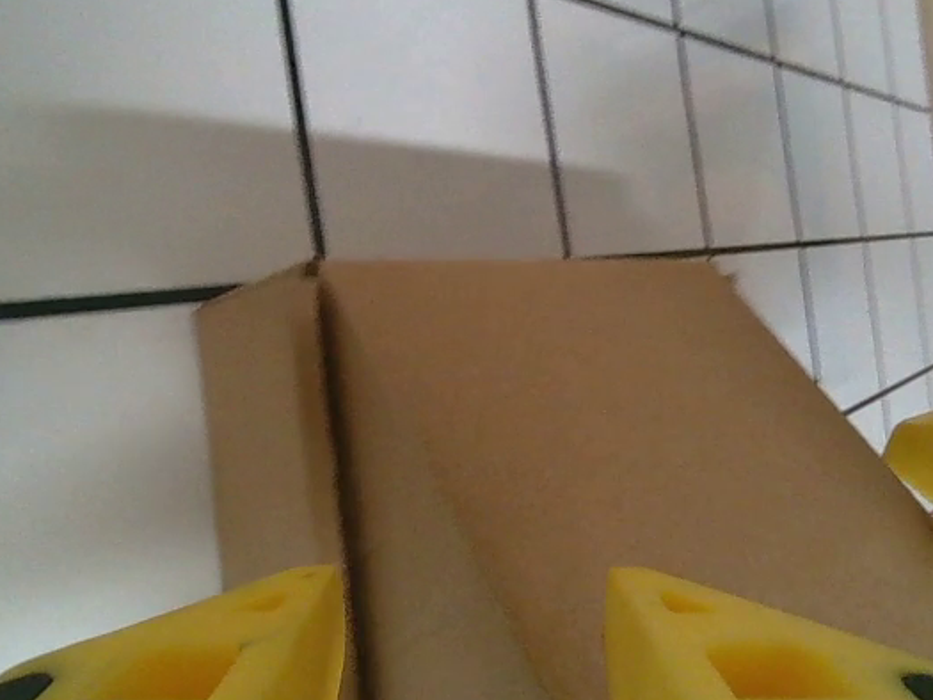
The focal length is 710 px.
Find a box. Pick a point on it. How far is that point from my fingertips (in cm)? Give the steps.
Where the fingertips would meet: pixel (471, 599), depth ≈ 9.4 cm
Box: pixel (537, 427), depth ≈ 13.0 cm
Forward = object depth − fingertip depth = 13.0 − 9.4 = 3.6 cm
Right of the fingertips ≈ 1.3 cm
Down from the fingertips ≈ -1.9 cm
Total distance = √(forward² + right² + down²) = √(3.6² + 1.3² + (-1.9)²) = 4.3 cm
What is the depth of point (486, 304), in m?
0.146
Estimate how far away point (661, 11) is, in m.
0.305
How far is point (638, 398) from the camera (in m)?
0.152
